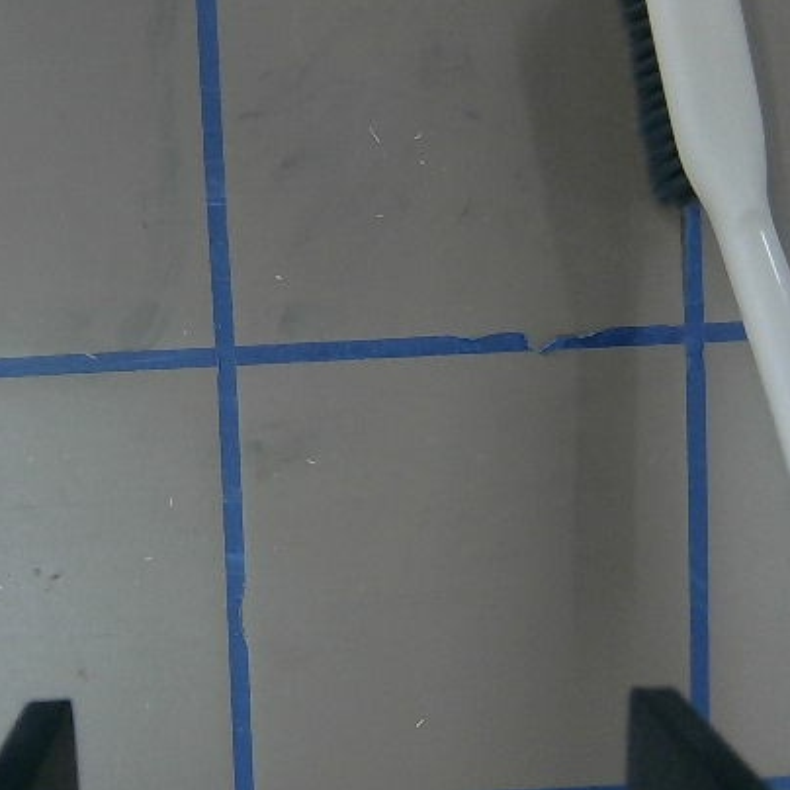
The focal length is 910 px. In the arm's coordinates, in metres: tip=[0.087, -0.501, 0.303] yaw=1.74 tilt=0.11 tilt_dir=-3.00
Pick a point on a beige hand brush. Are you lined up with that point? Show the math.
Beige hand brush: at (726, 171)
Going straight down, the gripper lands at: (305, 506)
Offset right in the image: about 0.186 m
Offset up in the image: about 0.152 m
Image right, in the arm's axes = (cos(yaw), sin(yaw)) = (cos(1.74), sin(1.74)) = (-0.168, 0.986)
Image up, in the arm's axes = (-sin(yaw), cos(yaw)) = (-0.986, -0.168)
Move = offset right * image right + offset up * image up = 0.186 * (-0.168, 0.986) + 0.152 * (-0.986, -0.168) = (-0.181, 0.158) m
New position = tip + move = (0.087, -0.501) + (-0.181, 0.158) = (-0.094, -0.343) m
Distance to move = sqrt((-0.181)^2 + 0.158^2) = 0.240 m
Lined up (within 0.02 m)? 0.240 >= 0.02, so no
